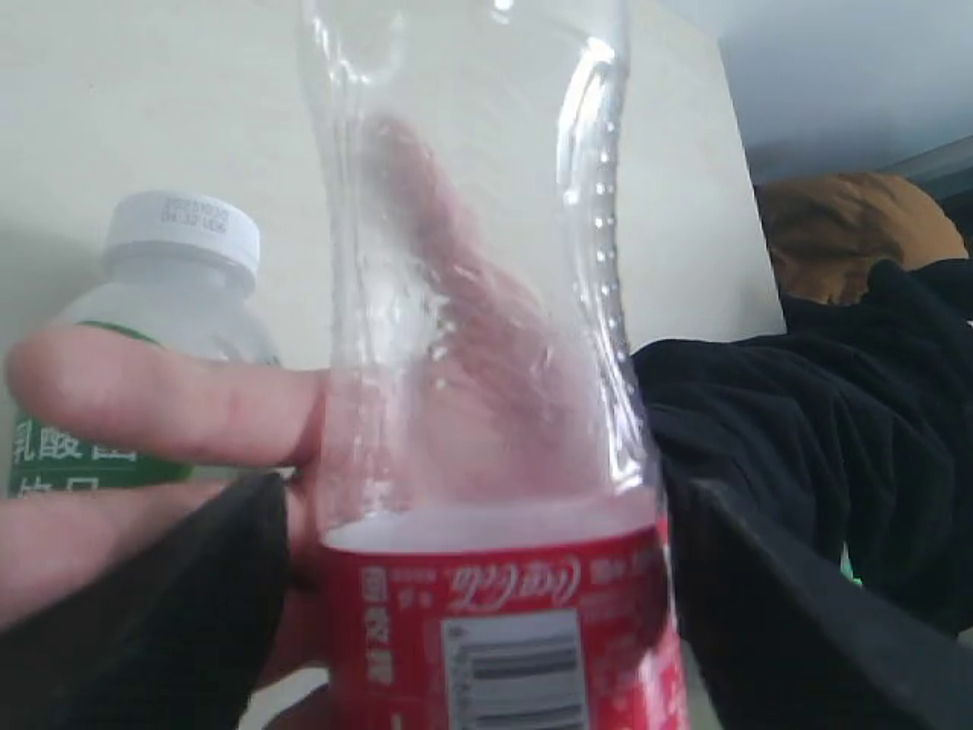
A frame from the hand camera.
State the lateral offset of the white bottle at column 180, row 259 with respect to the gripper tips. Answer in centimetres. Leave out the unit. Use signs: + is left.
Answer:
8.2
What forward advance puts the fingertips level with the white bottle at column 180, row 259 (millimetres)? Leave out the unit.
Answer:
92
